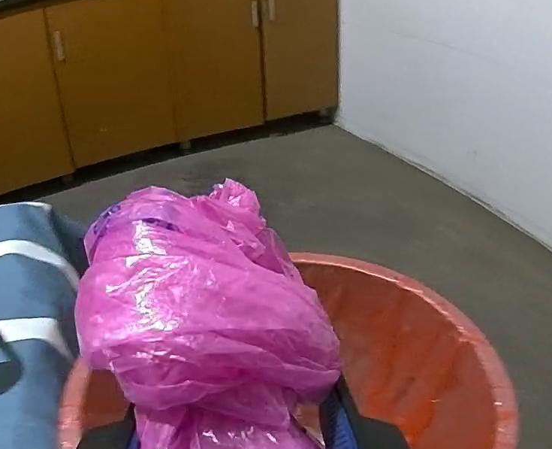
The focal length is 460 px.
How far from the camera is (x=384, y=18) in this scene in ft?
5.262

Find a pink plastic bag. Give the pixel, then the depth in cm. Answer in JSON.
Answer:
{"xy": [221, 352], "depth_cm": 8.6}

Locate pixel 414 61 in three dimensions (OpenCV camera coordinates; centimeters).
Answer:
(50.0, -59.3, 155.2)

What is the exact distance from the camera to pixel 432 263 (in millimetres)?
1198

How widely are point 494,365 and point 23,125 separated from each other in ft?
5.321

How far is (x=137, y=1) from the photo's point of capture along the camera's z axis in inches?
56.81

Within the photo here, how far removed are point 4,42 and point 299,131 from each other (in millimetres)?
1271

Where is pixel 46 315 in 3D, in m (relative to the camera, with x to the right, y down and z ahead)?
(-0.176, 0.067, 0.320)

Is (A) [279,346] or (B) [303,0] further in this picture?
(B) [303,0]

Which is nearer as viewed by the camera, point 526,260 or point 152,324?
point 152,324

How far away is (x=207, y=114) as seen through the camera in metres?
1.786

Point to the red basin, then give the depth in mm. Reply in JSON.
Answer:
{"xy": [439, 352], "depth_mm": 318}

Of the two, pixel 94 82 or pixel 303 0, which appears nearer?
pixel 94 82

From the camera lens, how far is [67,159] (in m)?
1.582

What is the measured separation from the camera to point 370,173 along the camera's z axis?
166.5 centimetres

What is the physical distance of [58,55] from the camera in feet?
4.576

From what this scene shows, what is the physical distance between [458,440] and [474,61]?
52.46 inches

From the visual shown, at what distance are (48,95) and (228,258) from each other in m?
1.618

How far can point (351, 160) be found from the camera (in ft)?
5.796
